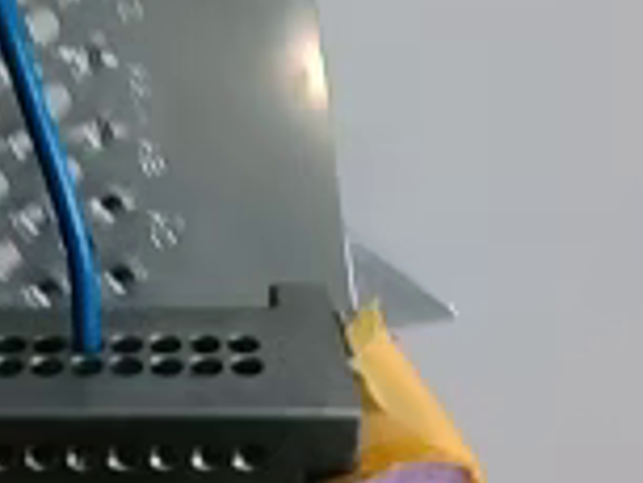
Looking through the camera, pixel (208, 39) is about 329 mm away.
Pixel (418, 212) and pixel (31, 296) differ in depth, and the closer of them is pixel (31, 296).
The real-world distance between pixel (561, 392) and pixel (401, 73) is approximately 114 mm.
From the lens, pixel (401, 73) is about 378 mm away.
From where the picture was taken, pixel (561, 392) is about 415 mm away.
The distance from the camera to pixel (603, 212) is 407 mm.
